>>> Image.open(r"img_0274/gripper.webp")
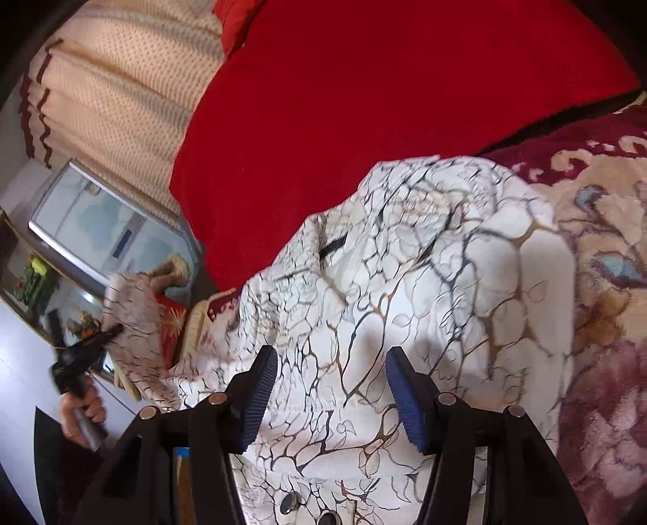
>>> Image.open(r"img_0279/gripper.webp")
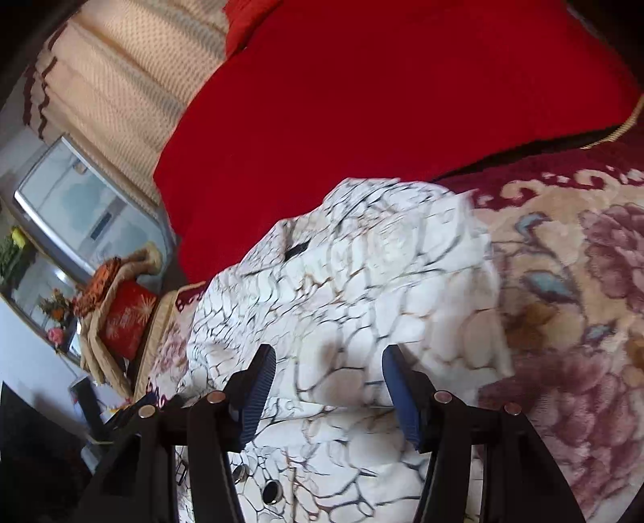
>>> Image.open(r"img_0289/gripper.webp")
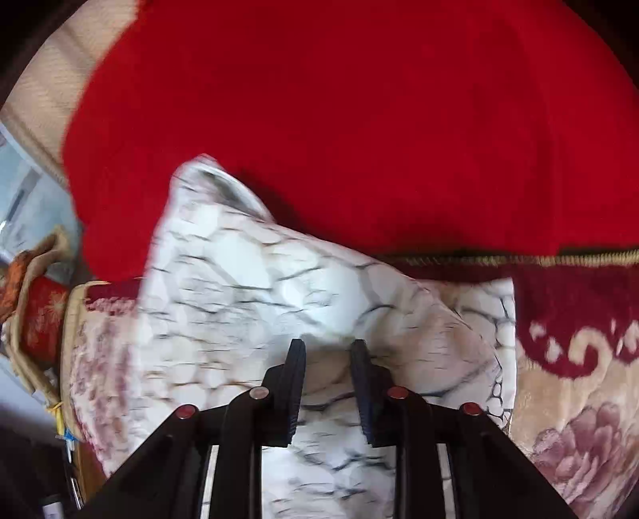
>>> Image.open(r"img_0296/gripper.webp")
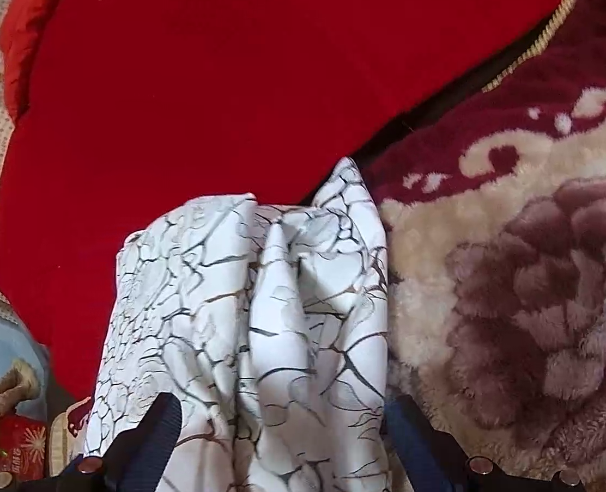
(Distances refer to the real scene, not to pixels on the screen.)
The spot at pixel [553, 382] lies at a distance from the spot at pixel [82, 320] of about 739 mm.
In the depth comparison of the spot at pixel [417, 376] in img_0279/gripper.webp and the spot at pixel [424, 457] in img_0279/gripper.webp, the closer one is the spot at pixel [417, 376] in img_0279/gripper.webp.
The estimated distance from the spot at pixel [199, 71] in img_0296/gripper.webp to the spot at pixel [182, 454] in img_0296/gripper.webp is 353 mm.
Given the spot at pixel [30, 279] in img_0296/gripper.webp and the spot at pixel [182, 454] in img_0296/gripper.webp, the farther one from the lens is the spot at pixel [30, 279] in img_0296/gripper.webp.
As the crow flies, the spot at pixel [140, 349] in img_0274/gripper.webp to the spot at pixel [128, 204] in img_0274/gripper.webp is 871 mm.
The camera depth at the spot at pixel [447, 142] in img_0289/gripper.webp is 138 mm.
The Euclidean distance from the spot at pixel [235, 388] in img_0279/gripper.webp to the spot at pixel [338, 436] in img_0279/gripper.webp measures 90 mm.
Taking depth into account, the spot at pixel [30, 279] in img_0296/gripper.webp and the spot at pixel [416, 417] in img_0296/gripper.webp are 886 mm apart.
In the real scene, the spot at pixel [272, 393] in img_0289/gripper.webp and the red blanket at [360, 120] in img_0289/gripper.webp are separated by 167 mm, point to point.
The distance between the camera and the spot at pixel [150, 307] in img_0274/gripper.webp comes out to 755 mm.
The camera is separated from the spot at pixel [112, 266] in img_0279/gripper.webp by 708 mm.
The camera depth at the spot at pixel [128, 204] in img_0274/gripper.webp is 1001 mm.
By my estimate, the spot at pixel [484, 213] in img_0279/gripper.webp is 228 mm from the camera.
